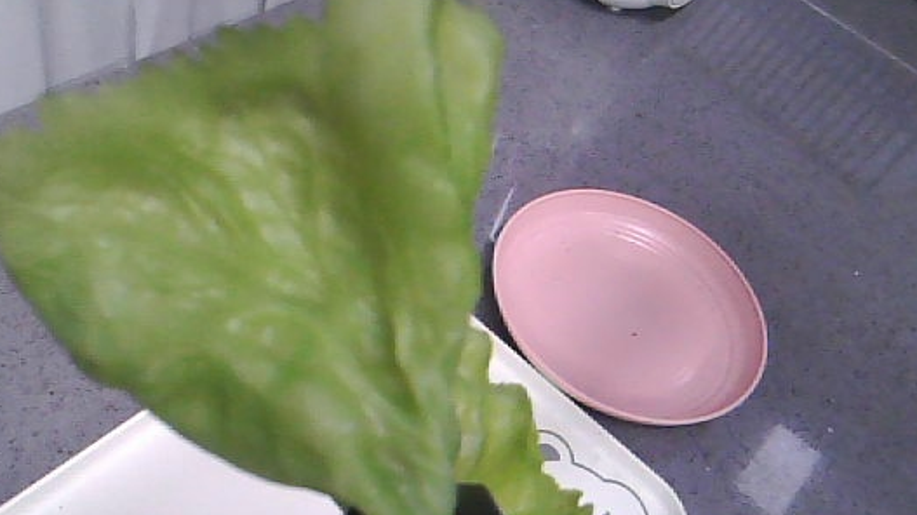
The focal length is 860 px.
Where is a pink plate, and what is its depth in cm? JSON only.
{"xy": [625, 305], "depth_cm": 61.2}
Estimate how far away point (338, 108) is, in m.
0.099
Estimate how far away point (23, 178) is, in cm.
9.9
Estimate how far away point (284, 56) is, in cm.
10.3
